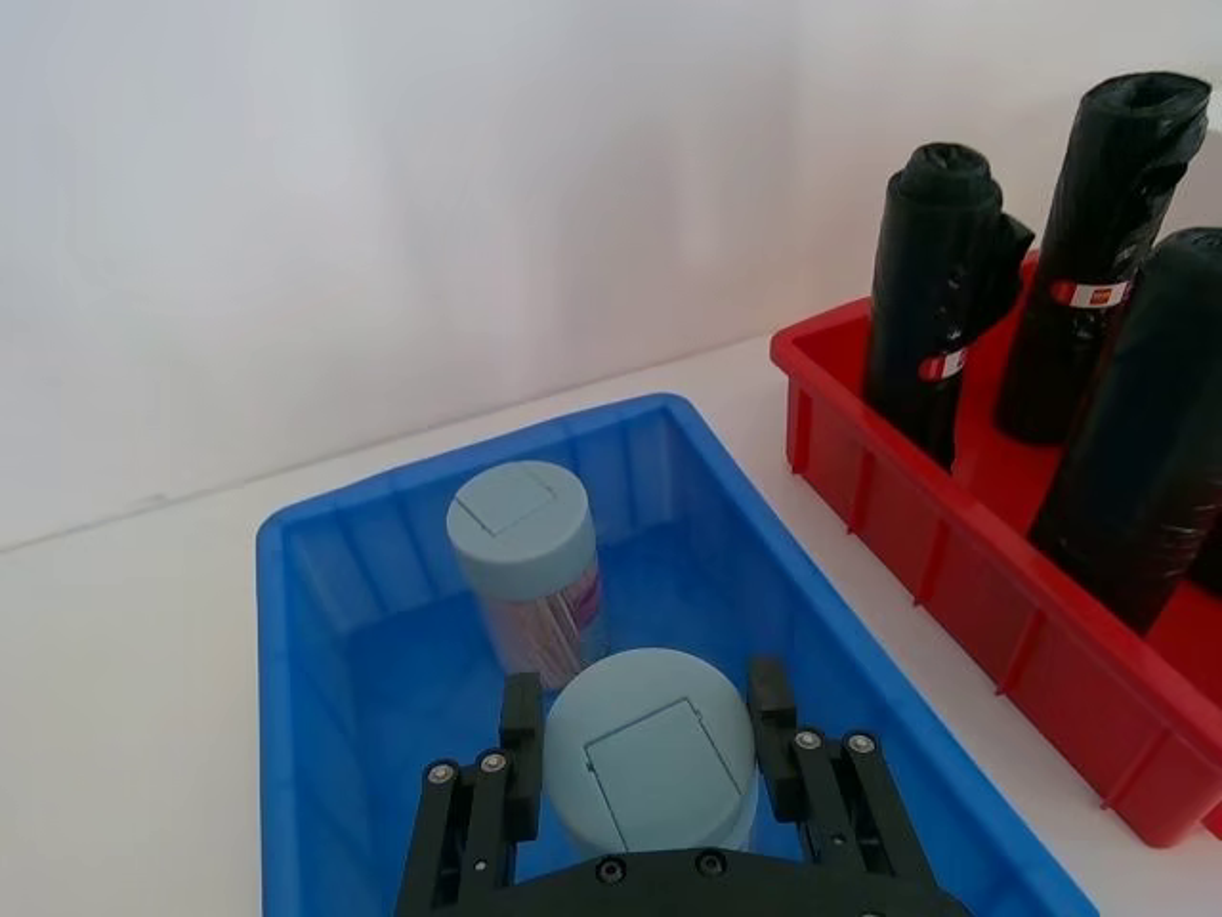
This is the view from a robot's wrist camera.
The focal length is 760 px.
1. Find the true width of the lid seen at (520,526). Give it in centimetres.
roughly 4.5 centimetres
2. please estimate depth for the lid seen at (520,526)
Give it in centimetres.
About 24.7 centimetres.
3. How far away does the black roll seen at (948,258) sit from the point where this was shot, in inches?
10.0 inches.
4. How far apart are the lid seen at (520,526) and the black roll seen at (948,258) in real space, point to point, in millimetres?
Just about 170 millimetres.
